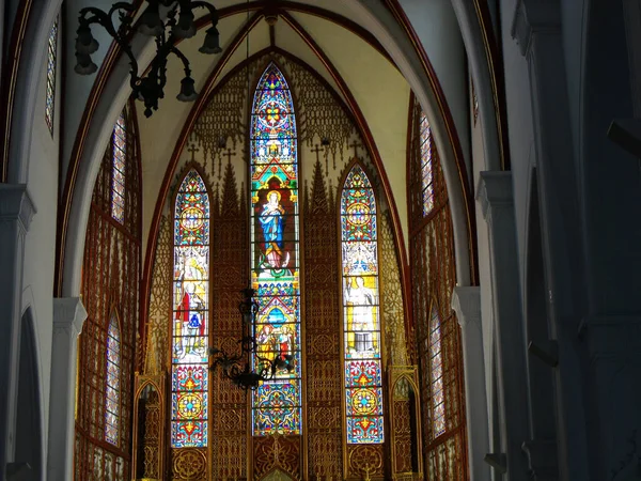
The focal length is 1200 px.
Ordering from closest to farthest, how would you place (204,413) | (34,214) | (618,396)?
(618,396), (34,214), (204,413)

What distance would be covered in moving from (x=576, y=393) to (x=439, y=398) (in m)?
10.9

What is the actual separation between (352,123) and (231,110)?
2436 mm

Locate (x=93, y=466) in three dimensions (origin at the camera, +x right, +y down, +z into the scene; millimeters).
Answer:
(-3743, 3725, 19719)

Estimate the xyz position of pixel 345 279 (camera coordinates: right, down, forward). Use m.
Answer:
(0.48, 0.75, 22.98)

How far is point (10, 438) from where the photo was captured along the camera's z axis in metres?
13.7

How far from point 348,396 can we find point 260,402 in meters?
1.65

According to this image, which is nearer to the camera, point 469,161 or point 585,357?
point 585,357

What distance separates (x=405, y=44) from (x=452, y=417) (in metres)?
6.19

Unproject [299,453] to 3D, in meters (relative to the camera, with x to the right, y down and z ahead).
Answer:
(-0.38, 3.90, 21.86)

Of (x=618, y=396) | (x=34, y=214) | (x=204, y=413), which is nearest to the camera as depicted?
(x=618, y=396)

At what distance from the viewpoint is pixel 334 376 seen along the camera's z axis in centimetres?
2230

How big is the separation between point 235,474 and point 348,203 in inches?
224

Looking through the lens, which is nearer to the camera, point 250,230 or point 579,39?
point 579,39

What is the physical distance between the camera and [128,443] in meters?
21.4

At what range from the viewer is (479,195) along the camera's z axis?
15391mm

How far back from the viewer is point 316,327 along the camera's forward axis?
2267 centimetres

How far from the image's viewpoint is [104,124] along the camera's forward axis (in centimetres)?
1898

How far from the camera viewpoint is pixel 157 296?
22844 mm

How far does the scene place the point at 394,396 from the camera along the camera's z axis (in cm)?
2180

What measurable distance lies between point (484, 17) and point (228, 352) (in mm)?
9645

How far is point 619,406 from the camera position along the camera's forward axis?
951 cm

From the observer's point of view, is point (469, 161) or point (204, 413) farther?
point (204, 413)
